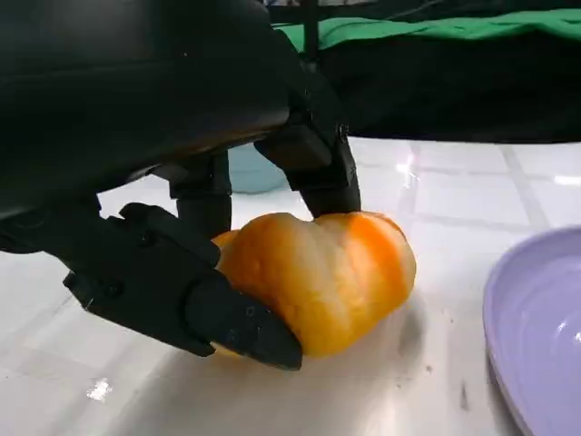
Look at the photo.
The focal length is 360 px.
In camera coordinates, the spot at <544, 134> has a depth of 51.2 cm.
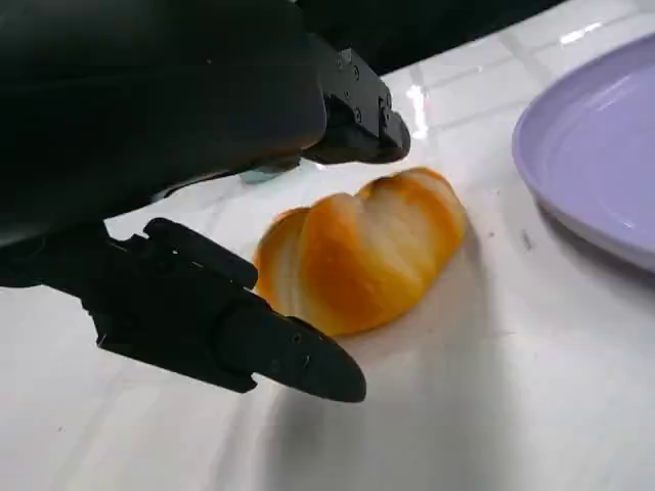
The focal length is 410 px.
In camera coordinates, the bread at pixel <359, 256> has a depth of 15.2 cm.
